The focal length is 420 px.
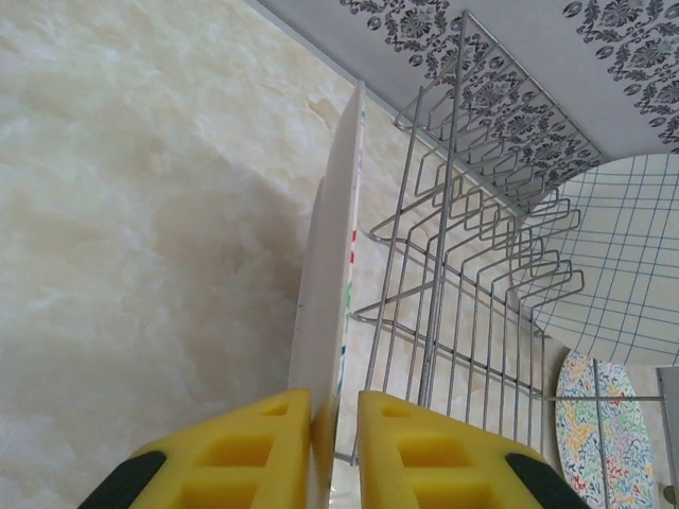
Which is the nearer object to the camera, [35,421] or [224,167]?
[35,421]

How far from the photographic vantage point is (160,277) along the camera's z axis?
268mm

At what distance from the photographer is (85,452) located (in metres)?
0.223

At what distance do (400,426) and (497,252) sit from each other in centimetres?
48.4

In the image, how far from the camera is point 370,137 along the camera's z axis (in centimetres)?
43.2

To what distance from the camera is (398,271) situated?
1.328 ft

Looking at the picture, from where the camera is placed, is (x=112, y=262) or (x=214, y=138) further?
(x=214, y=138)

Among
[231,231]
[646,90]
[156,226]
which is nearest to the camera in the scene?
[156,226]

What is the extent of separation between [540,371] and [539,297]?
92 millimetres

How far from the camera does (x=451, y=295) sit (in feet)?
1.454

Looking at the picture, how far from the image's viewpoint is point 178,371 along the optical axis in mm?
261

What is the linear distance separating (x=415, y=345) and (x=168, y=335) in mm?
224

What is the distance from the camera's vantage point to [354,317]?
359mm

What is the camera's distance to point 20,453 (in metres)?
0.208

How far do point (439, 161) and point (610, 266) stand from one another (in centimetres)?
22.3

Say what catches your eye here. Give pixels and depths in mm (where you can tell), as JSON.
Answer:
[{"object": "checked plate", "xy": [626, 255], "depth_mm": 456}, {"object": "dish rack", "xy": [456, 265], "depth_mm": 461}, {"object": "floral plate", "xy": [329, 276]}]

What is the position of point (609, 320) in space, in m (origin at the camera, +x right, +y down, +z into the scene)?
(0.295, 0.067, 0.439)

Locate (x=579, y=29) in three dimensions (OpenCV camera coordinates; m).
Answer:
(0.228, -0.211, 0.381)
